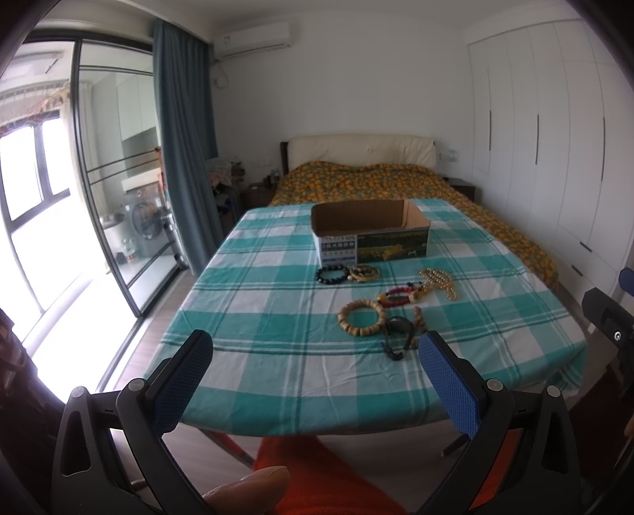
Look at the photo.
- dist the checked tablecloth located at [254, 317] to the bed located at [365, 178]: 2108 millimetres
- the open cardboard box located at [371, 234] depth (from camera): 538 millimetres
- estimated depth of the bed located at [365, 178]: 2249 millimetres
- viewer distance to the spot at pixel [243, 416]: 274 millimetres
